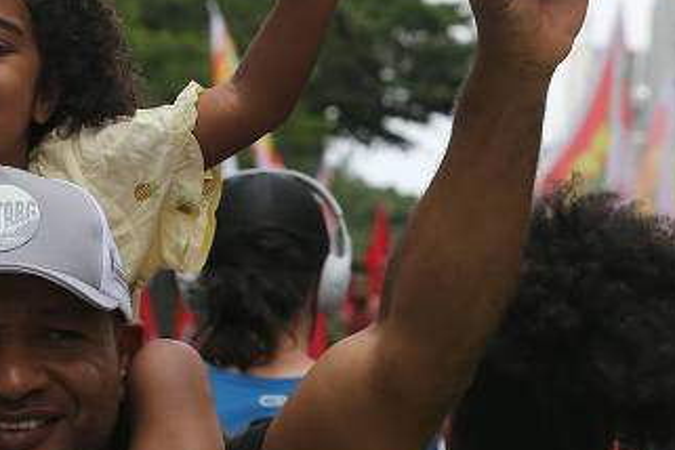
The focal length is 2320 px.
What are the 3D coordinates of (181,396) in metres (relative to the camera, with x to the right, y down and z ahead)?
(-0.18, 0.20, 2.76)

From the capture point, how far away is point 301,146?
31937 millimetres

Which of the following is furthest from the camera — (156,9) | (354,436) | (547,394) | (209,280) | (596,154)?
(156,9)

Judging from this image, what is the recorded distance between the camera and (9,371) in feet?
8.69

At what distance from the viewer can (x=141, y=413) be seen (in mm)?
2760

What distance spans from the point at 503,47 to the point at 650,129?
87.4ft

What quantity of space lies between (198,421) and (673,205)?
21611 millimetres

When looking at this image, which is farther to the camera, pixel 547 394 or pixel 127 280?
pixel 547 394

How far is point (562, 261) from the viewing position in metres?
3.64

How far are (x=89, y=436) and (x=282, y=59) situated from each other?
629 mm

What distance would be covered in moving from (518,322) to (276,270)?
126 centimetres

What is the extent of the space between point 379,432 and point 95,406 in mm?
435

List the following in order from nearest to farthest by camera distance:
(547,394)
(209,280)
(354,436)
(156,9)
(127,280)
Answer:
(354,436) → (127,280) → (547,394) → (209,280) → (156,9)

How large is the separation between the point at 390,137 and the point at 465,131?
111 ft

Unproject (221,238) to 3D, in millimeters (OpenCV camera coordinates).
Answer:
(-239, 28, 4830)

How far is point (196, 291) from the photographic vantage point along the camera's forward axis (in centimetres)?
499

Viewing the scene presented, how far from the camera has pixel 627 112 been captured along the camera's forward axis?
23956 millimetres

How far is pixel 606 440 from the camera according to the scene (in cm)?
355

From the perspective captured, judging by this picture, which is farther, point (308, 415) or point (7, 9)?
point (7, 9)

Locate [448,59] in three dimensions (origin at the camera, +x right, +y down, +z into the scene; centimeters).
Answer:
(175, -260, 3646)

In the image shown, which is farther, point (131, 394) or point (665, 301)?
point (665, 301)

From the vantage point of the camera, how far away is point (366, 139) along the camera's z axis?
36239 millimetres

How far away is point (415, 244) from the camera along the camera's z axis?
2322mm
